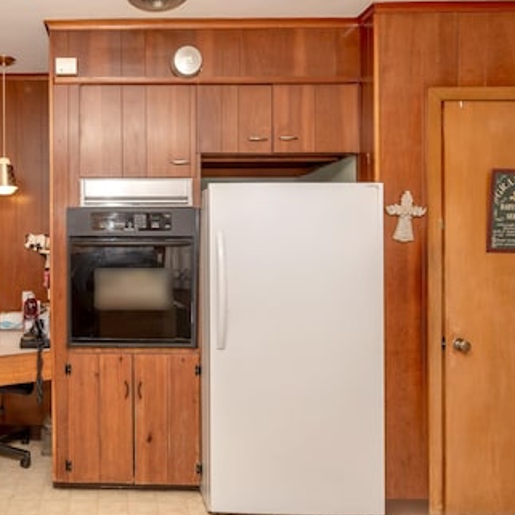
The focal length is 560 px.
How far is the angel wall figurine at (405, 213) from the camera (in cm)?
273.2
